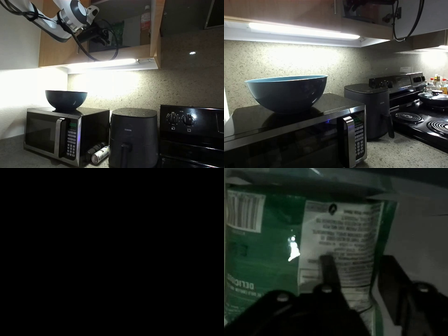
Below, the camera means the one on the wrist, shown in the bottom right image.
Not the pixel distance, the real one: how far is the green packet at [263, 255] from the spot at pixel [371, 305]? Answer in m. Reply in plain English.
Roughly 0.070 m in a straight line.
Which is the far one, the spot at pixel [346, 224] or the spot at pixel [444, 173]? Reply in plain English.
That would be the spot at pixel [346, 224].
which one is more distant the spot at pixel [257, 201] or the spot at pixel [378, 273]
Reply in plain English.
It's the spot at pixel [378, 273].
